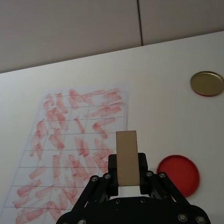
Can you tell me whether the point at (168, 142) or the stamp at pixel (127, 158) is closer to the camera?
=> The stamp at pixel (127, 158) is closer to the camera.
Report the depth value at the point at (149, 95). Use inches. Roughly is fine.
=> Roughly 15 in from the viewpoint.
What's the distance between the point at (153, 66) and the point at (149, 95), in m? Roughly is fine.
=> Best guess: 0.08 m.
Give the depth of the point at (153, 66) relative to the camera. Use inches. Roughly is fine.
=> 16 in, roughly.
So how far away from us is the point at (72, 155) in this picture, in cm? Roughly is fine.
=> That's 34 cm.
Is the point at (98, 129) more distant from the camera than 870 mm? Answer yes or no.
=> No
